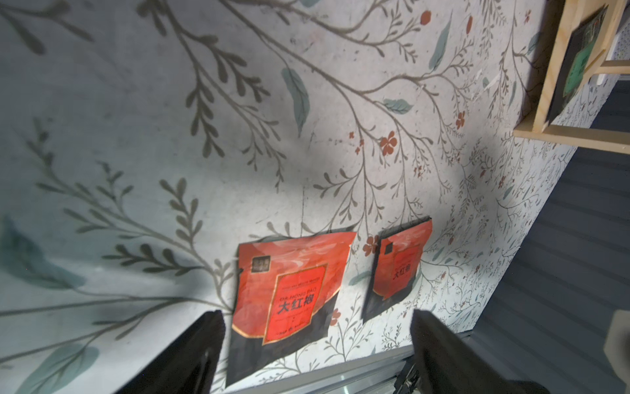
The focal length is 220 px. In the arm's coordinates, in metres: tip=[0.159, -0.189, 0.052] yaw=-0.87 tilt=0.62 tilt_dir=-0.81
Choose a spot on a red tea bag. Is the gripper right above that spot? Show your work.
Red tea bag: pixel (289, 293)
Going straight down, the gripper lands at: (275, 268)
Error right in the picture ≈ 0.007 m
Error up in the picture ≈ -0.020 m
Picture right, in the arm's axes = (cos(yaw), sin(yaw)) = (cos(-0.87), sin(-0.87)) = (0.645, -0.764)
Picture up, in the arm's axes = (-sin(yaw), cos(yaw)) = (0.764, 0.645)
Move = error right × picture right + error up × picture up = 0.007 × (0.645, -0.764) + (-0.020) × (0.764, 0.645) = (-0.011, -0.018) m
Goal = tip + move = (0.159, -0.189) + (-0.011, -0.018) = (0.148, -0.207) m
Length of the move = √((-0.011)² + (-0.018)²) = 0.021 m
Lined up (within 0.02 m)? 0.021 ≥ 0.02, so no
